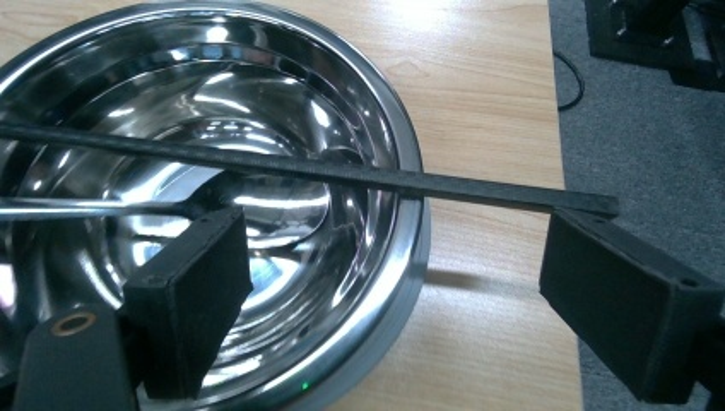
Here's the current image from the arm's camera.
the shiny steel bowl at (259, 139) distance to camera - 14.9 centimeters
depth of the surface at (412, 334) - 13.9 centimeters
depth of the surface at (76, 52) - 12.0 centimeters
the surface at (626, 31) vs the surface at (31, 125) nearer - the surface at (31, 125)
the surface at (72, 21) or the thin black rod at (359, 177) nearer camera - the thin black rod at (359, 177)
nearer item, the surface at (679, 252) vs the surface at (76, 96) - the surface at (76, 96)
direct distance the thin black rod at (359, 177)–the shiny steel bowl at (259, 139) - 6.1 centimeters
